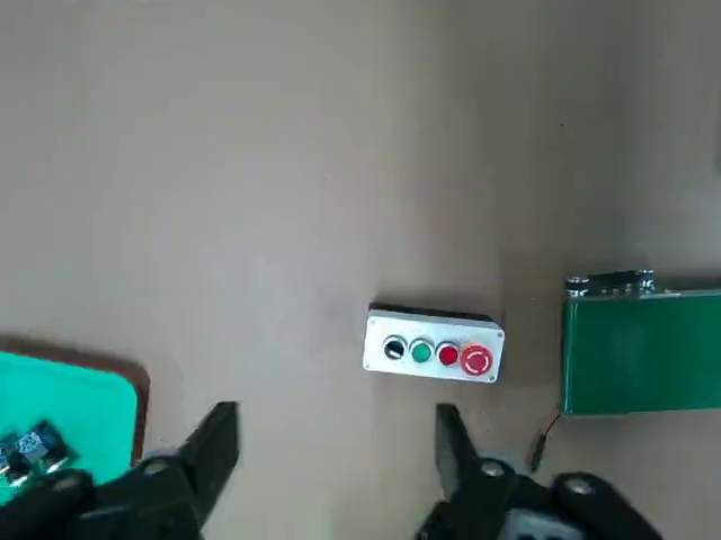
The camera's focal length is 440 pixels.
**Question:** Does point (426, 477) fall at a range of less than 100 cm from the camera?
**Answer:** yes

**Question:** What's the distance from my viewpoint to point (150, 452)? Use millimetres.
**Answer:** 653 mm

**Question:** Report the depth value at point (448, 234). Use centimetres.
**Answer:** 58 cm

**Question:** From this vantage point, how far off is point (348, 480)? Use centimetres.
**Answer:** 66 cm

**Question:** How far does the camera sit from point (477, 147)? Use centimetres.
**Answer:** 56 cm

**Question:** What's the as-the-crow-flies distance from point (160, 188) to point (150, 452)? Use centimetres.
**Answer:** 39 cm

